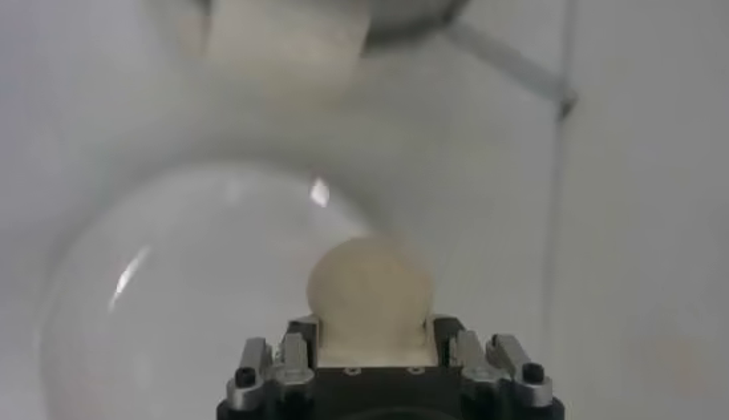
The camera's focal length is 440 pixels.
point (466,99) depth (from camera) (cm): 48.8
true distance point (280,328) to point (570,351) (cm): 31.2
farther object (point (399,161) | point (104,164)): point (399,161)
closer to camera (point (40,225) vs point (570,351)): point (40,225)
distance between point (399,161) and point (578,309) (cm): 25.0
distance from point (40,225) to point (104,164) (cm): 7.0
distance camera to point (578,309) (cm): 47.3
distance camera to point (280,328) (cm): 40.8
